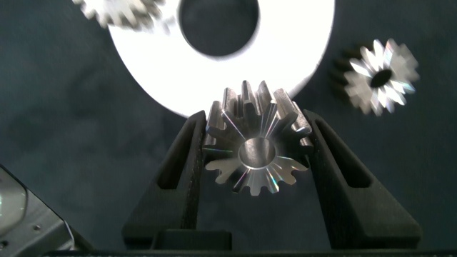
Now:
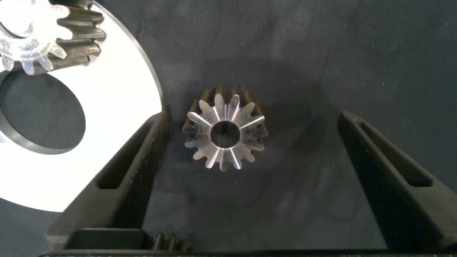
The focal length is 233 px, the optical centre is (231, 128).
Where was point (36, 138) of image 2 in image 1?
[195, 39]
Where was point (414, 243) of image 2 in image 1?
on the gripper
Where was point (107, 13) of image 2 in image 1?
out of view
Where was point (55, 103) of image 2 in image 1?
[230, 13]
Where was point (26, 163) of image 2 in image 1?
[179, 59]
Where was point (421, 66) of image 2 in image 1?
out of view
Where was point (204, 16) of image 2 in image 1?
out of view
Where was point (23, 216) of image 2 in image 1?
[139, 112]
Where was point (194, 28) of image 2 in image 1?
out of view
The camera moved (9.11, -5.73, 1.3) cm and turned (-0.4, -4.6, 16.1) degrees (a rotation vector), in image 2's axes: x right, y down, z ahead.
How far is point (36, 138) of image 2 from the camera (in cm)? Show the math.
Match in image 1: (195, 39)
Lens distortion: small
With the camera's turn undone = (195, 39) rotated by (0.4, 4.6, -16.1) degrees = (190, 49)
Parallax in x = 190 - 36 = 154 px
Pixels from centre = 190 - 231 = -41 px
Depth = (focal length × move right - pixels from centre × move ahead) / parallax = (233 × 9.11 - (-41) × 1.3) / 154 = (2122.63 - (-53.3)) / 154 = 2175.93 / 154 = 14.1 cm
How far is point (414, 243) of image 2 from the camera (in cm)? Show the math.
Match in image 1: it moves with the camera, so can't triangulate
Depth by eye ≈ 7.2 cm
